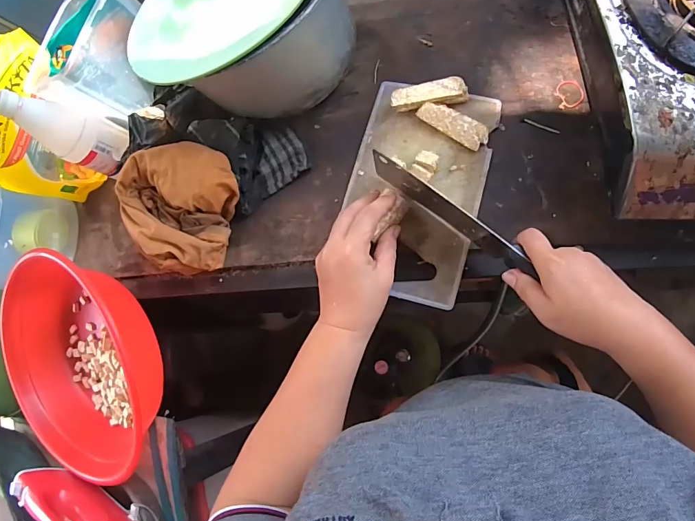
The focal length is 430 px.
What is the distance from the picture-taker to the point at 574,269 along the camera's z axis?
0.289 metres

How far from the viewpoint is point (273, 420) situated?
352 millimetres

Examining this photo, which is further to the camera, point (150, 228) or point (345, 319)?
point (150, 228)

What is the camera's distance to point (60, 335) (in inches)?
23.70

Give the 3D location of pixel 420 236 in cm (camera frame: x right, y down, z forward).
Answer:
(7.4, -2.5, 43.1)

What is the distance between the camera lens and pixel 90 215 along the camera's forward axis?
1.967 ft

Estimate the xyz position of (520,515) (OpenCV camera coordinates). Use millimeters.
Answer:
(87, 132, 177)

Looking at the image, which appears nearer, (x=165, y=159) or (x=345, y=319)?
(x=345, y=319)

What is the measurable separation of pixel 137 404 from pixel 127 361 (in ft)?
0.168

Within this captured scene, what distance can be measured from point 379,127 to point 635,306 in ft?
1.065

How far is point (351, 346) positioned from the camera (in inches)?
14.74

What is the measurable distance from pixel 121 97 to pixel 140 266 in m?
0.232

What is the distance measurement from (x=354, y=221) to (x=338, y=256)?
3.6cm

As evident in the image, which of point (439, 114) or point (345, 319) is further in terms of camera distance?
point (439, 114)

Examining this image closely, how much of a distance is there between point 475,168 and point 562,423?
0.934 ft

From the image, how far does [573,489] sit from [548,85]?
417 millimetres

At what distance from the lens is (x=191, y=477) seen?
572mm

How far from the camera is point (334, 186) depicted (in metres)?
0.466

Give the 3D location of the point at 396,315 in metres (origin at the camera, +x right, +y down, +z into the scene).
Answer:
(0.127, 0.142, 1.081)

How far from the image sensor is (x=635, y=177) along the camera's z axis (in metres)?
0.296

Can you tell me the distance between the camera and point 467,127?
0.418 metres
